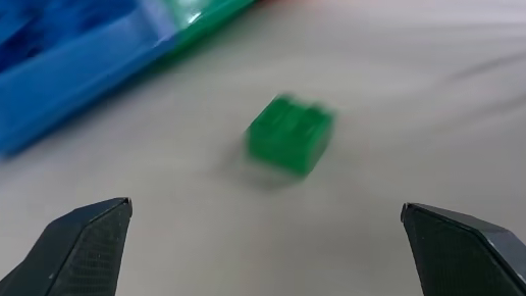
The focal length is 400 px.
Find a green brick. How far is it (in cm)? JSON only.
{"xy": [291, 134], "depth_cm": 19.0}
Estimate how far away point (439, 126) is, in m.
0.209
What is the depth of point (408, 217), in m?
0.100
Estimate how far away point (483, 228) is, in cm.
7.7
